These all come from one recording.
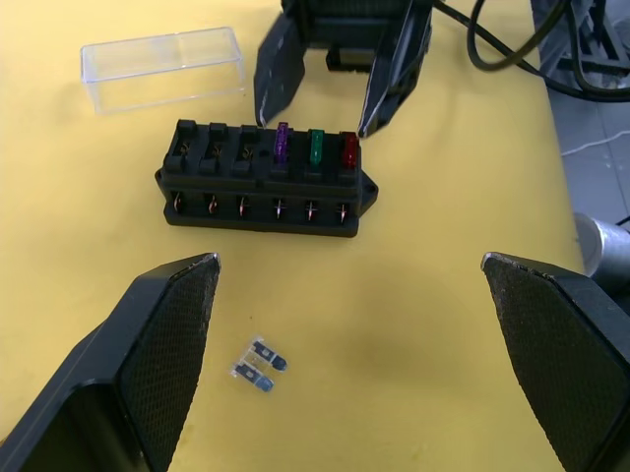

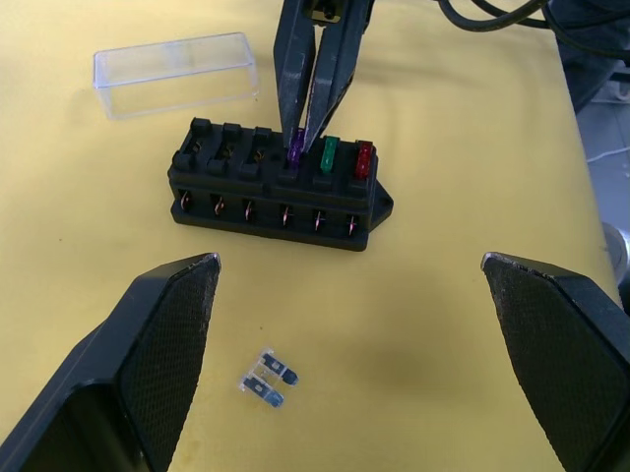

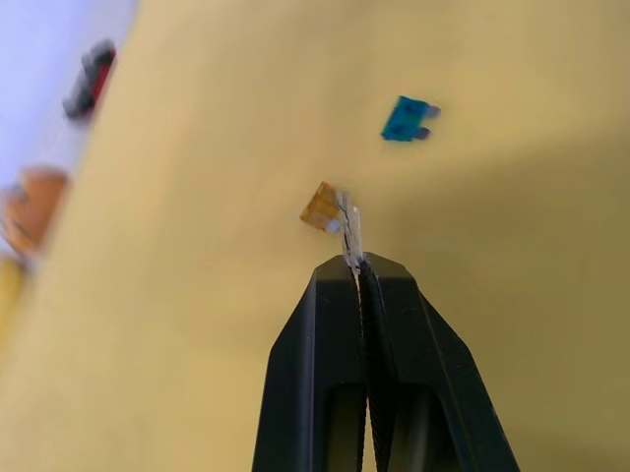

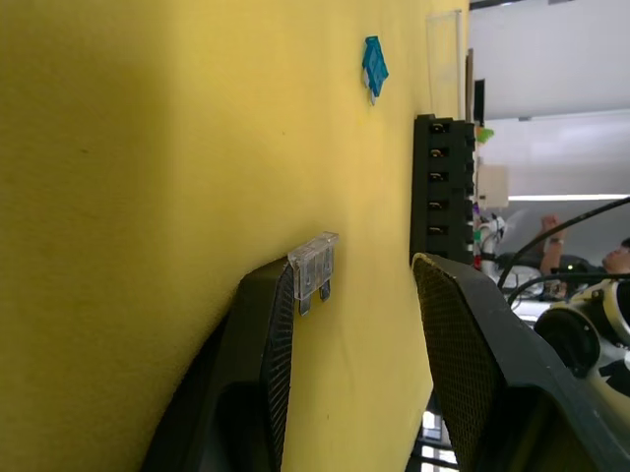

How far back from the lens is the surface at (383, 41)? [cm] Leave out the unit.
17.4
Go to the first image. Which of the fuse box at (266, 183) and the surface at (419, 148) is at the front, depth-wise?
fuse box at (266, 183)
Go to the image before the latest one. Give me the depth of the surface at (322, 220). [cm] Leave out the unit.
15.9
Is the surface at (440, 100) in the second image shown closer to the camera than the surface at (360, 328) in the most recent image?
No.
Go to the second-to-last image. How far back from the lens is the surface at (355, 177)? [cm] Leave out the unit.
16.0
